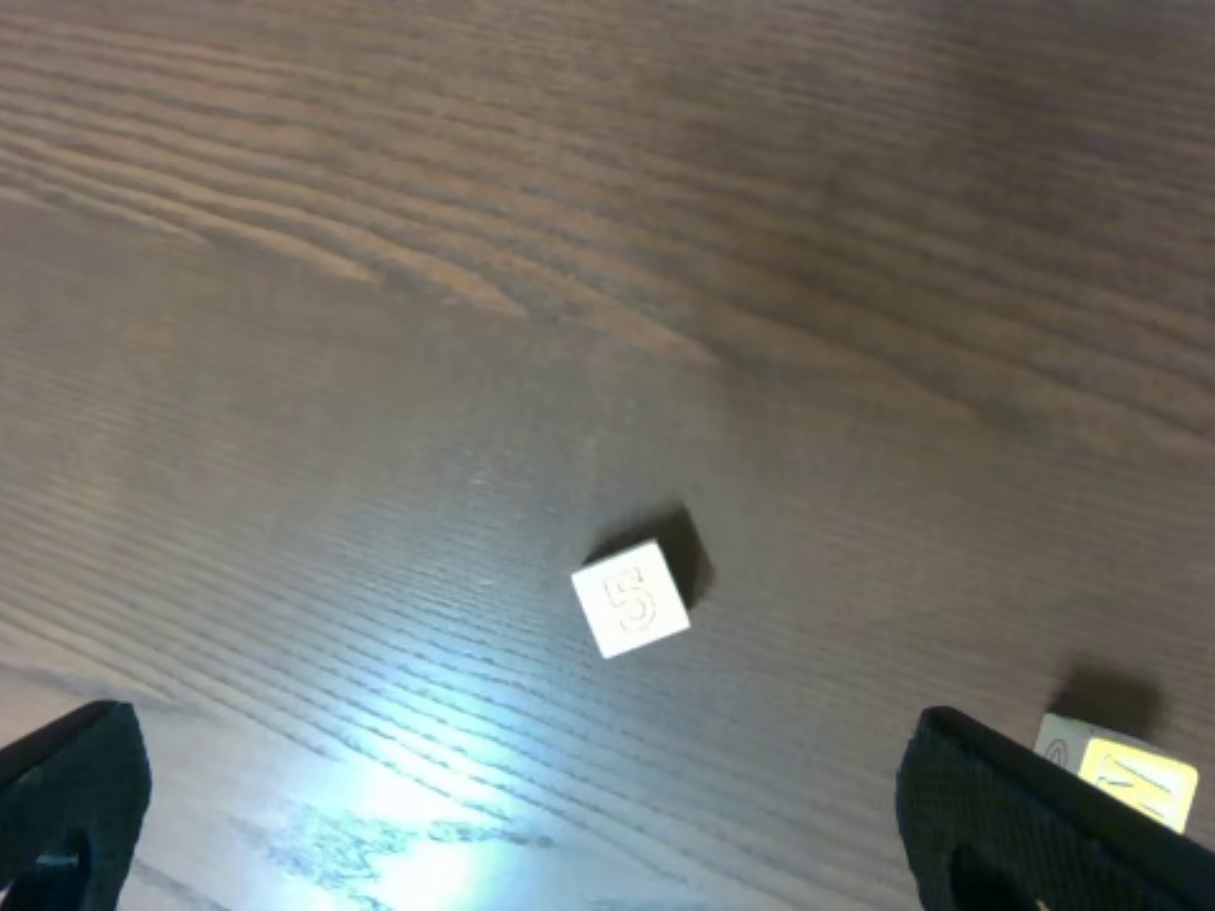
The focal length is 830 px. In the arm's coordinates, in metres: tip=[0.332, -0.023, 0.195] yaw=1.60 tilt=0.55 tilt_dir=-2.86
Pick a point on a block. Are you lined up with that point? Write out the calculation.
Block: pixel (629, 595)
Going straight down, the gripper lands at: (594, 602)
Offset right in the picture ≈ 0.011 m
Offset up in the picture ≈ 0.003 m
Picture right, in the arm's axes = (cos(yaw), sin(yaw)) = (cos(1.60), sin(1.60)) = (-0.029, 1.000)
Picture up, in the arm's axes = (-sin(yaw), cos(yaw)) = (-1.000, -0.029)
Move = offset right · picture right + offset up · picture up = 0.011 · (-0.029, 1.000) + 0.003 · (-1.000, -0.029) = (-0.003, 0.011) m
Target = tip + move = (0.332, -0.023) + (-0.003, 0.011) = (0.329, -0.012) m
Distance to move = √((-0.003)² + 0.011²) = 0.011 m
Lined up (within 0.02 m)? 0.011 < 0.02, so yes
